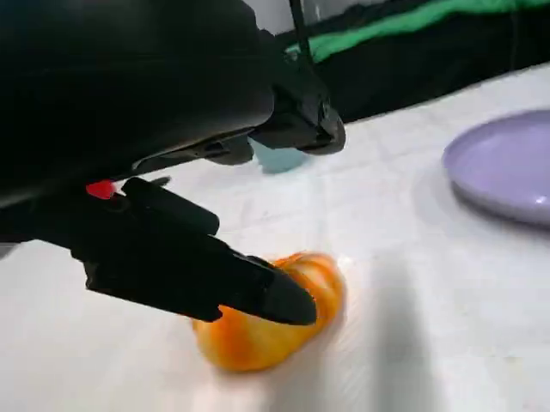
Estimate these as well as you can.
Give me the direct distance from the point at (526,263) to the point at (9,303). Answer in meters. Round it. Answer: approx 0.50 m
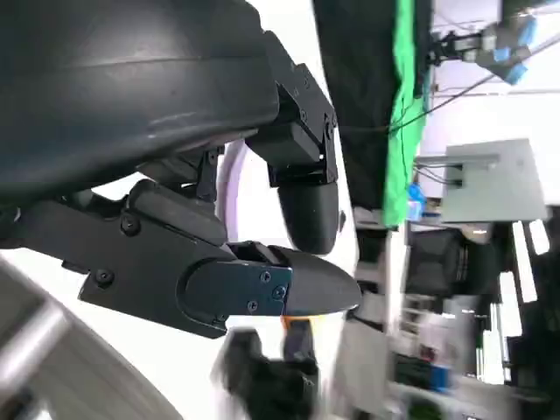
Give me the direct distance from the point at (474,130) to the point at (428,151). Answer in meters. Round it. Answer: approx 0.28 m
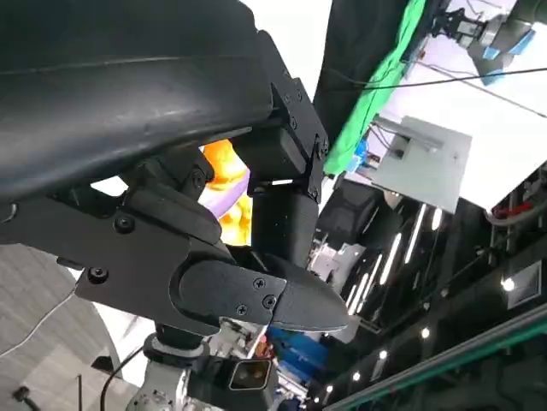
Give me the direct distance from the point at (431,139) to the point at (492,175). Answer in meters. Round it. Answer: approx 0.97 m
